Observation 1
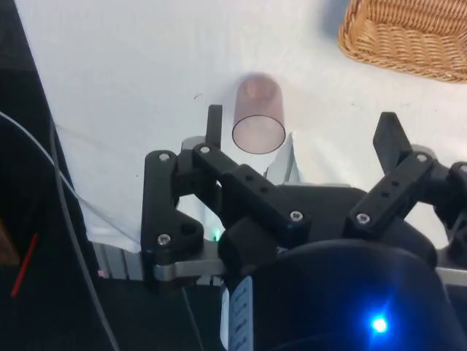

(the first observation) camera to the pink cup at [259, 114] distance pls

~0.551 metres.

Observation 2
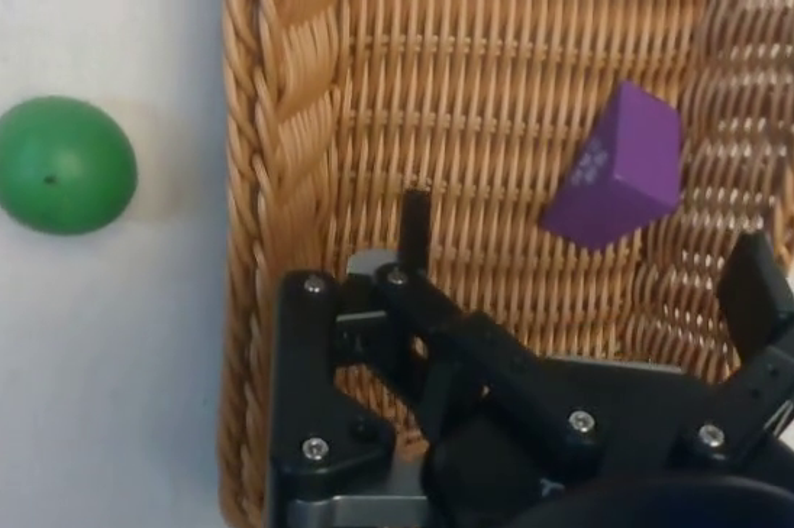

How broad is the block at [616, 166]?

~0.040 metres.

